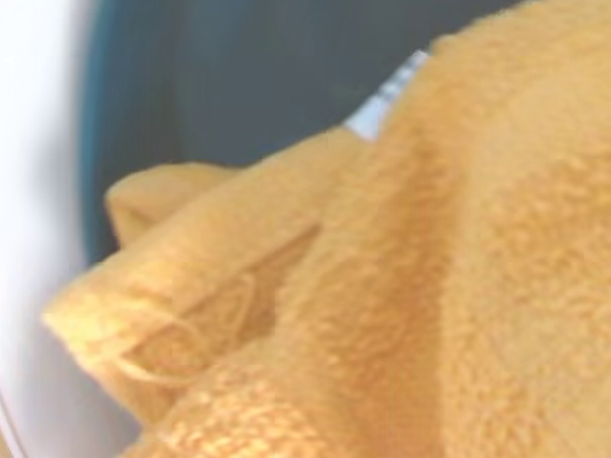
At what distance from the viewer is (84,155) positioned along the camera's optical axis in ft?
0.615

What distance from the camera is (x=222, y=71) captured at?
7.87 inches

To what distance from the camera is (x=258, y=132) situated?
0.201 m

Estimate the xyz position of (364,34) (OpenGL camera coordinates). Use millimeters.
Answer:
(12, 42, -207)

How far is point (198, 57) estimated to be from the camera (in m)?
0.199

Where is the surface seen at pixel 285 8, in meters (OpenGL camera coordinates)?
(-0.004, 0.046, -0.204)

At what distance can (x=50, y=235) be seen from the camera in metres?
0.183

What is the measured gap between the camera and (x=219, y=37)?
20.0cm

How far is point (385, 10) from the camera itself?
0.207 m

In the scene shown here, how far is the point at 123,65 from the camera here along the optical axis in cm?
19.2

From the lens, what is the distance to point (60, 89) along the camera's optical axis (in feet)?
0.608

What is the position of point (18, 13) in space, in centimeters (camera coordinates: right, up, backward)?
(-5.4, 4.0, -18.1)

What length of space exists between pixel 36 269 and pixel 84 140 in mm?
27

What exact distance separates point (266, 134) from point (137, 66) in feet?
0.097

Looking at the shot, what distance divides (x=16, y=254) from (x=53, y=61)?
0.123ft
